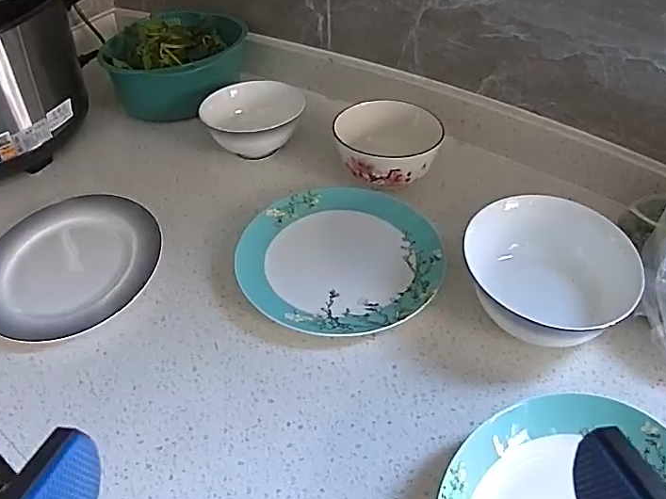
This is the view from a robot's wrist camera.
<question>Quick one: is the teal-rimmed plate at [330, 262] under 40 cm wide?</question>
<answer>yep</answer>
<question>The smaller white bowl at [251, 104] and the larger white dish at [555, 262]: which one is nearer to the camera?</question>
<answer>the larger white dish</answer>
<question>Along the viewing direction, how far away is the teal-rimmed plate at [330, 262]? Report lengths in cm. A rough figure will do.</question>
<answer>about 53 cm</answer>
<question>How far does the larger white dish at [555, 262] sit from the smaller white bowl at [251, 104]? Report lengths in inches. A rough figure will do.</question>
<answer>about 15 in</answer>
